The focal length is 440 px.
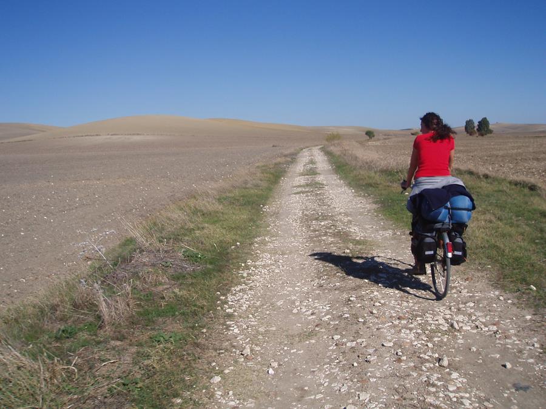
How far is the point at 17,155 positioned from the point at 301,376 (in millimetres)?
69555

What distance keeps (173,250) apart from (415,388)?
507cm

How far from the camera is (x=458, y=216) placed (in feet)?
17.4

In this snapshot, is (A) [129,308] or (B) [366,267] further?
(B) [366,267]

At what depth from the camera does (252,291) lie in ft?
20.1

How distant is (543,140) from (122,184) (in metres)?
65.5

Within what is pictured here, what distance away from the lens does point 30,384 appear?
11.7 feet

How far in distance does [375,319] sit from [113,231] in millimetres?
8911

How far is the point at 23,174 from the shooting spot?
3422 cm

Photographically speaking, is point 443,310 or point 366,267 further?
point 366,267

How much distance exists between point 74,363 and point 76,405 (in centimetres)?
59

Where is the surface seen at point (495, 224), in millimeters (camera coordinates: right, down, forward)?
(4514, 406, 8859)

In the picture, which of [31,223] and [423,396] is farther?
[31,223]

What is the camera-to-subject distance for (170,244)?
8.17 meters

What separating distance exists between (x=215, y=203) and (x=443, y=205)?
8556 millimetres

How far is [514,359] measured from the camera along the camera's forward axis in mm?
3912

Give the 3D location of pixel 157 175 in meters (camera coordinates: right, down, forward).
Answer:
(-7.67, -1.93, 28.95)

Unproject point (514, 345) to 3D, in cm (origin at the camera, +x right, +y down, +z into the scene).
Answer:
(230, 134, 414)

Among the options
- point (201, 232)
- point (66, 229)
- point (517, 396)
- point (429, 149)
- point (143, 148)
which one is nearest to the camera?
point (517, 396)

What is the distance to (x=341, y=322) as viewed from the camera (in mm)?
4918

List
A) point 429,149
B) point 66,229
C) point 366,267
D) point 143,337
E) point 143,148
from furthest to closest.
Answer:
point 143,148
point 66,229
point 366,267
point 429,149
point 143,337

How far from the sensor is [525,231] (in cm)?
843

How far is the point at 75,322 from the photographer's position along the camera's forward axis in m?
5.03
